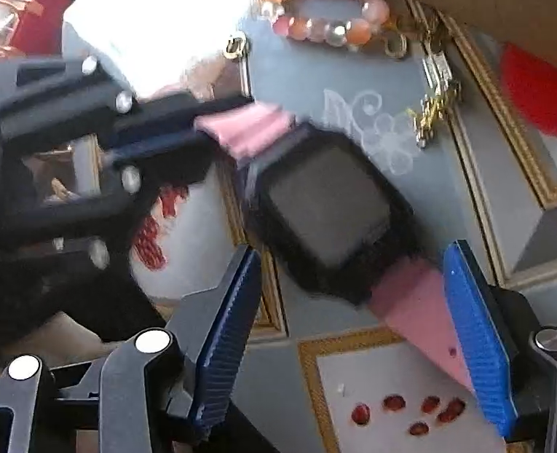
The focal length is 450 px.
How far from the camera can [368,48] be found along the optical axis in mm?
163

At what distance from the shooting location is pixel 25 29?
1.16 metres

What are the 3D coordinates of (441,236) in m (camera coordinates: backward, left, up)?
(-0.141, -0.053, -0.004)

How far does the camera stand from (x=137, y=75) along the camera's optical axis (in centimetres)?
24.8

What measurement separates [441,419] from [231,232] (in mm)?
111

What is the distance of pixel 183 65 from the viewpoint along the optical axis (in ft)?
0.73

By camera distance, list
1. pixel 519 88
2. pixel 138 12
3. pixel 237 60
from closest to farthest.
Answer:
pixel 519 88 < pixel 237 60 < pixel 138 12

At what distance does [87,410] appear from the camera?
7.6 cm

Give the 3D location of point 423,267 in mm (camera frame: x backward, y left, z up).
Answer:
(-138, -46, -14)

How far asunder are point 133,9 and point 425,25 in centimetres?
20.7

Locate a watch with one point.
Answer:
(328, 213)

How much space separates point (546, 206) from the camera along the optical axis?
12.1cm

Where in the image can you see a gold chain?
[438, 95]

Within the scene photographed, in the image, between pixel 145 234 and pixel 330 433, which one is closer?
pixel 330 433

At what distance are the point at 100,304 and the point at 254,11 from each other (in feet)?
0.55

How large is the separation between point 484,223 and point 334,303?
2.34 inches

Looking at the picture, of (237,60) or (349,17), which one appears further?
(237,60)

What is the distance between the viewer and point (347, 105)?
165mm

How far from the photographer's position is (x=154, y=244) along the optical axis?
8.49 inches
